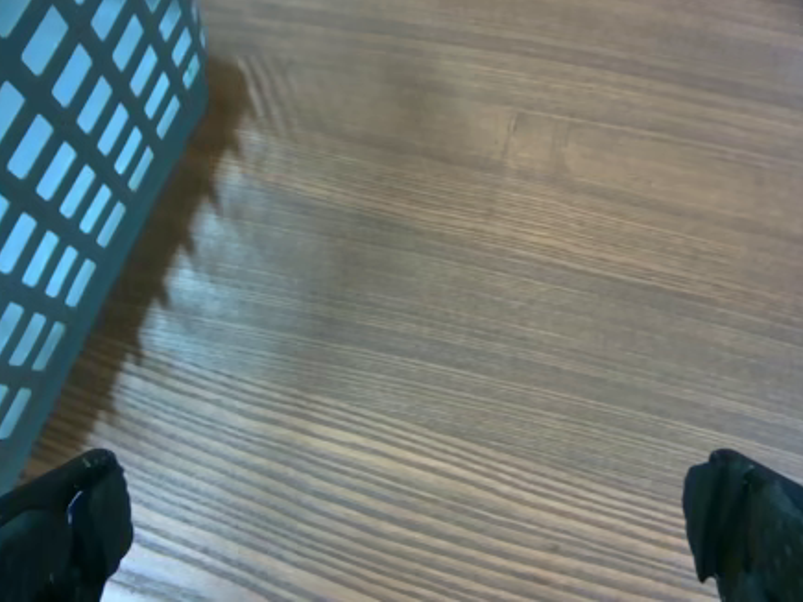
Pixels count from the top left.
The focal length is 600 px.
By how much, and which way, is the basket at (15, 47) off to the side of the gripper (mm)?
Answer: left 148mm
What distance along the pointing axis separates the jaws from the basket (mm)?
Answer: 162mm
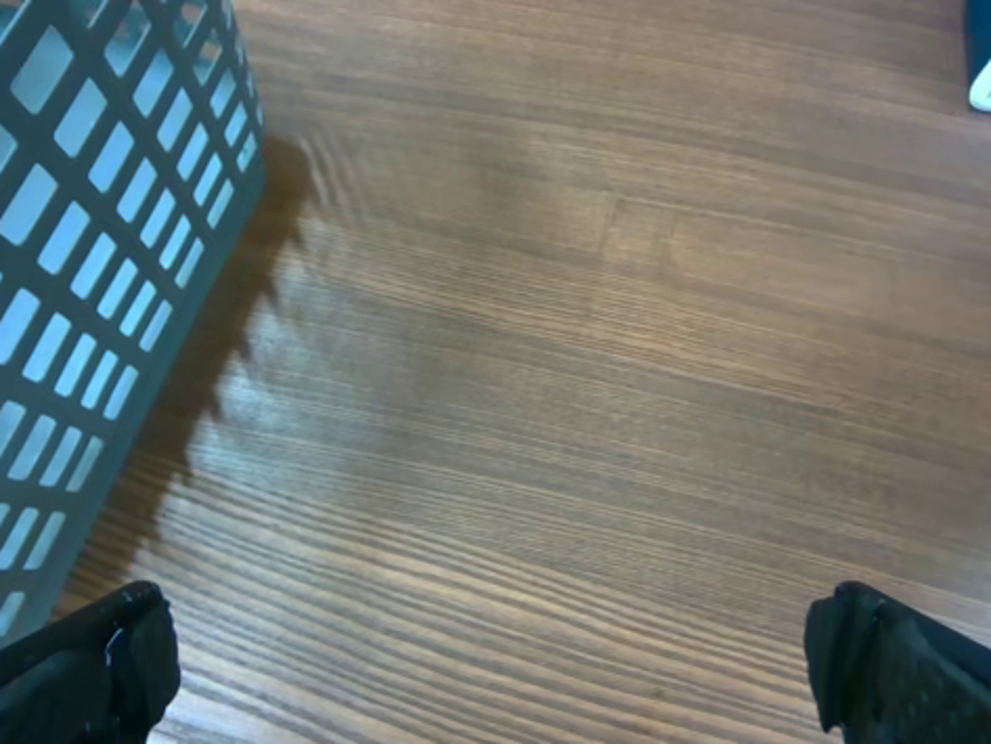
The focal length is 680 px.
By how much, and which way, is the basket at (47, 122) off to the side of the gripper (mm)?
Answer: left 148mm
What distance along the pointing axis separates the jaws from the basket (mm)?
Answer: 162mm
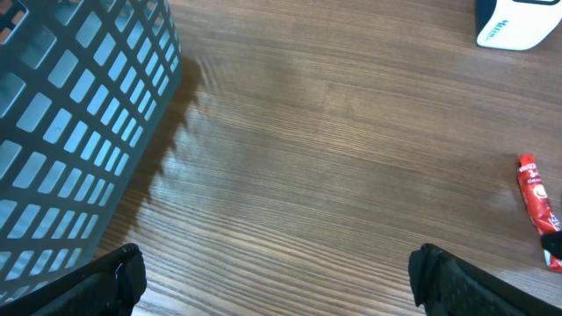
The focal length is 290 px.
By how much, and which way, is the basket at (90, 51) off to the side of the gripper (mm)?
Answer: left 148mm
What distance along the pointing axis separates the jaws from the basket (mm)?
Answer: 162mm
